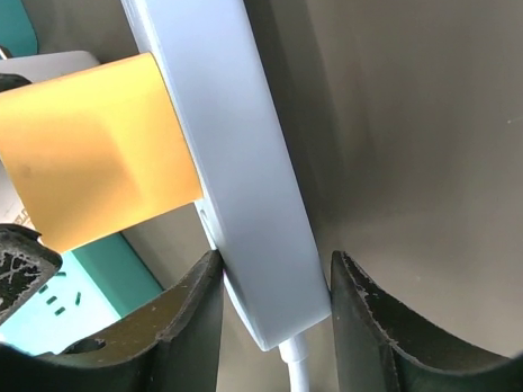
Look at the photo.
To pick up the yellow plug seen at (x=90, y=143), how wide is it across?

Roughly 4.4 cm.

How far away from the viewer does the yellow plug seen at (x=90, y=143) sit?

Roughly 11.2 cm.

